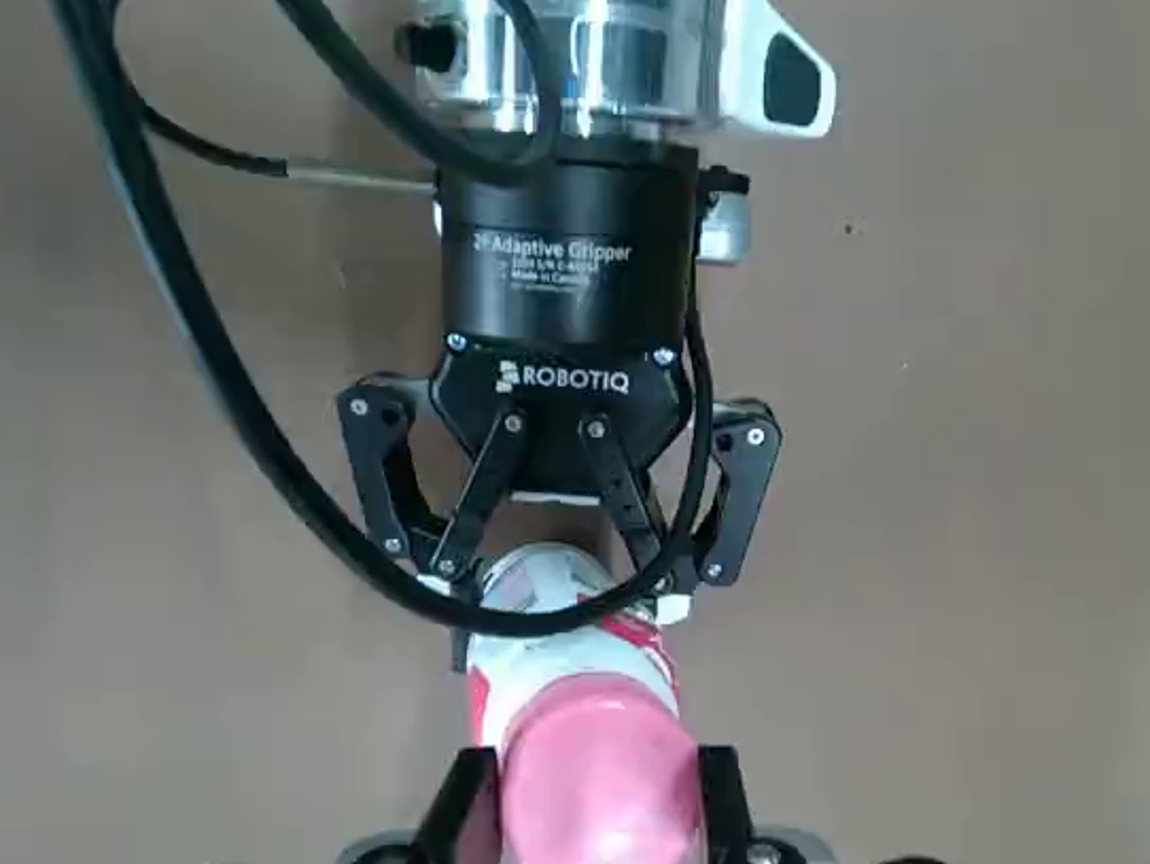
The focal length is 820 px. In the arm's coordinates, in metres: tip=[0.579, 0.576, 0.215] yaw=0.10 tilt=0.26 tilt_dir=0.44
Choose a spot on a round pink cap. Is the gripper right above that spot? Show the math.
Round pink cap: at (601, 773)
Spot straight below the gripper: (598, 771)
Error right in the picture ≈ 0.001 m
Error up in the picture ≈ -0.001 m
Picture right, in the arm's axes = (cos(yaw), sin(yaw)) = (cos(0.10), sin(0.10)) = (0.995, 0.100)
Picture up, in the arm's axes = (-sin(yaw), cos(yaw)) = (-0.100, 0.995)
Move = error right × picture right + error up × picture up = 0.001 × (0.995, 0.100) + (-0.001) × (-0.100, 0.995) = (0.001, -0.001) m
Goal = tip + move = (0.579, 0.576) + (0.001, -0.001) = (0.580, 0.575) m
Length of the move = √(0.001² + (-0.001)²) = 0.001 m
Lined up (within 0.02 m)? 0.001 < 0.02, so yes
